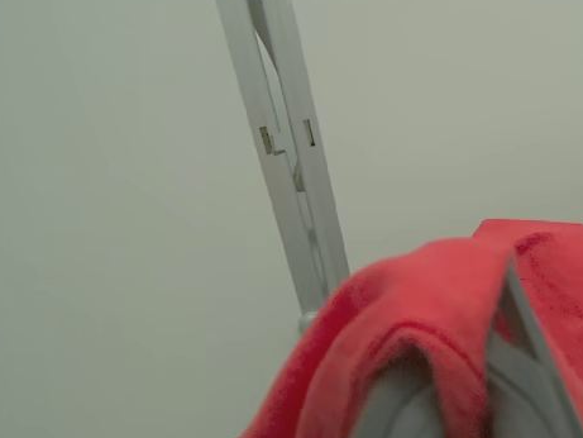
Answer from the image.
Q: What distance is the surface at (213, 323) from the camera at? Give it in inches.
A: Roughly 34.5 in.
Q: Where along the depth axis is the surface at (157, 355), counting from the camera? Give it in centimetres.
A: Roughly 88.0 cm.
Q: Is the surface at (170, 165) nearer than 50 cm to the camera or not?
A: No.
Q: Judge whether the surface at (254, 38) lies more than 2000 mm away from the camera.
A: No.
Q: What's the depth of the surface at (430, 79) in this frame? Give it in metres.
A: Roughly 0.810 m.
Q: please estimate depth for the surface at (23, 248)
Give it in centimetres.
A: Roughly 82.6 cm.
